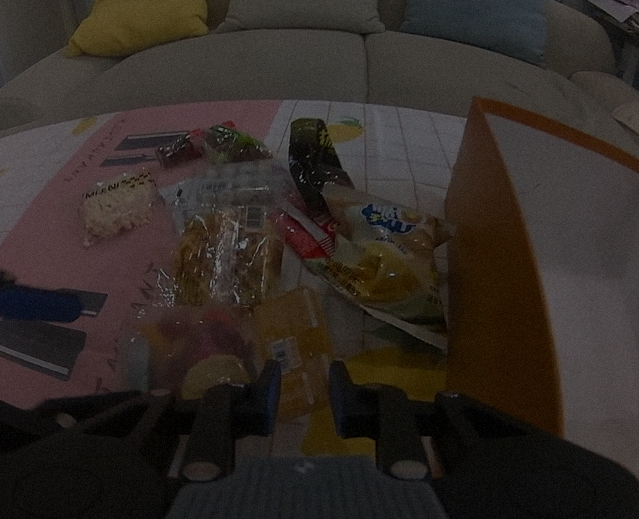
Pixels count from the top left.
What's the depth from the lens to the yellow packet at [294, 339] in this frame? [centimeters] 18.4 cm.
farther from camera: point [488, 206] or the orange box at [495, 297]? Point [488, 206].
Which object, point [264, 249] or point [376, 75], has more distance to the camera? Point [376, 75].
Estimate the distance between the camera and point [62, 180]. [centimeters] 37.0 cm.
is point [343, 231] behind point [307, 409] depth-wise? Yep.
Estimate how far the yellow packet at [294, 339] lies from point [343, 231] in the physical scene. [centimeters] 10.3 cm.
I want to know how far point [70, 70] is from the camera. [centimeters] 68.8 cm.
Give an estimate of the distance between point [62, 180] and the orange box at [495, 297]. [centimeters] 48.8 cm.
